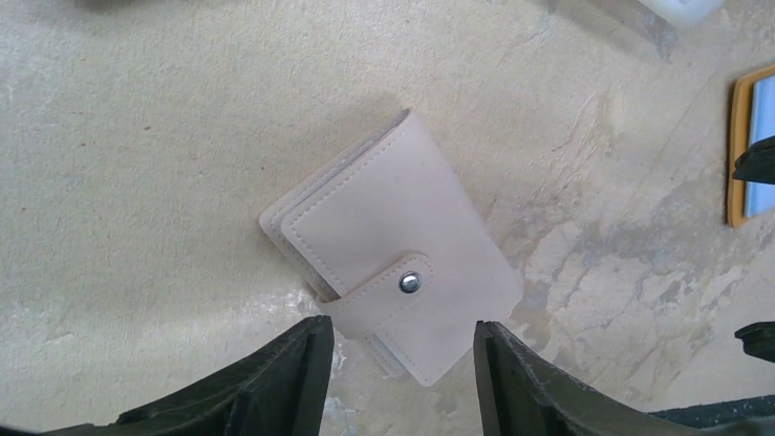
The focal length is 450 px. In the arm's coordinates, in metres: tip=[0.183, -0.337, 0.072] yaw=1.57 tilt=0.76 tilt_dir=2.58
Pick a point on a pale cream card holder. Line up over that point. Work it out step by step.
Pale cream card holder: at (378, 225)
Going straight down, the gripper lands at: (361, 295)
Offset right in the picture ≈ 0.007 m
Offset up in the picture ≈ 0.028 m
Picture right, in the arm's axes = (cos(yaw), sin(yaw)) = (cos(1.57), sin(1.57)) = (0.001, 1.000)
Picture up, in the arm's axes = (-sin(yaw), cos(yaw)) = (-1.000, 0.001)
Move = offset right × picture right + offset up × picture up = 0.007 × (0.001, 1.000) + 0.028 × (-1.000, 0.001) = (-0.028, 0.007) m
Goal = tip + move = (0.183, -0.337) + (-0.028, 0.007) = (0.155, -0.330) m
Length of the move = √((-0.028)² + 0.007²) = 0.029 m
Already lined up (within 0.02 m)? 0.029 ≥ 0.02, so no
